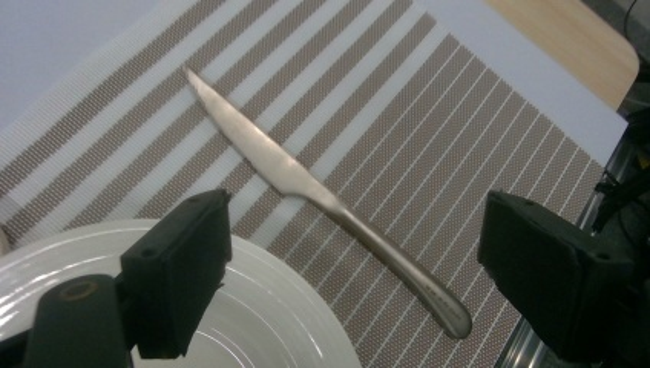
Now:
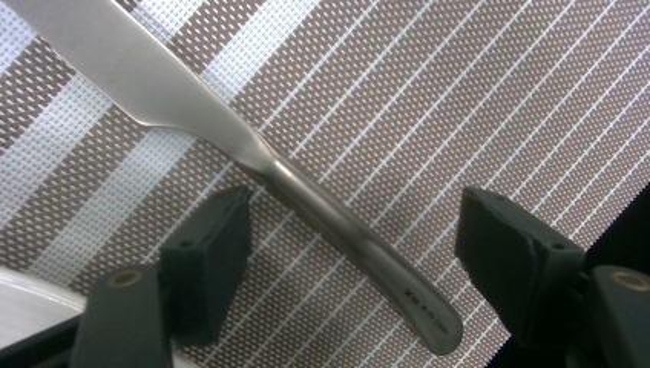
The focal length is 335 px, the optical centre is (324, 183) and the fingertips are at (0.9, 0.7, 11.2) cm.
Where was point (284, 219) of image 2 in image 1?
[350, 244]
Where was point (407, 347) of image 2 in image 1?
[436, 336]
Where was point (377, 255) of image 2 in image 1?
[407, 266]
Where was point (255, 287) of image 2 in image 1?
[336, 286]
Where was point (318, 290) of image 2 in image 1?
[372, 289]
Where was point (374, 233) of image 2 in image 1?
[403, 252]
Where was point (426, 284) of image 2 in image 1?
[443, 287]
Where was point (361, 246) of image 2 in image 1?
[396, 260]
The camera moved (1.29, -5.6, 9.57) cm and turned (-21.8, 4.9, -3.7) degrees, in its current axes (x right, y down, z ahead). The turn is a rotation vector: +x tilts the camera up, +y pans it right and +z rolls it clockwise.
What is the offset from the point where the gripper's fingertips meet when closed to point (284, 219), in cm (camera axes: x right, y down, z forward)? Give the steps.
Same point in image 1: (350, 244)
Lens distortion: small
Corrected for the turn = (350, 244) rotated by (21.8, -4.9, 3.7) degrees = (321, 116)
Parallax in y = 116 - 219 = -103 px
Pixels from centre = 116 - 183 = -67 px
Depth = (focal length * move down - pixels from centre * move ahead) / parallax = (335 * (-5.6) - (-67) * 9.57) / (-103) = (-1876 - (-641.19)) / (-103) = -1234.81 / (-103) = 12.0 cm
Right of the camera = (x - centre x) * depth / focal length = (284 - 324) * 12.0 / 335 = -1.4 cm
Down from the camera = (y - centre y) * depth / focal length = (219 - 183) * 12.0 / 335 = 1.3 cm
Offset = (right, down, depth) - fingertips = (-1.4, 1.3, 12.0) - (0.9, 0.7, 11.2) = (-2.3, 0.6, 0.8) cm
Would the fingertips close on that exact spot? maybe
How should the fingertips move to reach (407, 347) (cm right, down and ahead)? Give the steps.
Same point in image 1: (436, 336)
Lens distortion: small
Corrected for the turn = (436, 336) rotated by (21.8, -4.9, 3.7) degrees = (391, 202)
Parallax in y = 202 - 347 = -145 px
Pixels from centre = 202 - 183 = 19 px
Depth = (focal length * move down - pixels from centre * move ahead) / parallax = (335 * (-5.6) - 19 * 9.57) / (-145) = (-1876 - 181.83) / (-145) = -2057.83 / (-145) = 14.2 cm
Right of the camera = (x - centre x) * depth / focal length = (407 - 324) * 14.2 / 335 = 3.5 cm
Down from the camera = (y - centre y) * depth / focal length = (347 - 183) * 14.2 / 335 = 7.0 cm
Offset = (right, down, depth) - fingertips = (3.5, 7.0, 14.2) - (0.9, 0.7, 11.2) = (2.6, 6.3, 3.0) cm
Would the fingertips close on that exact spot? no
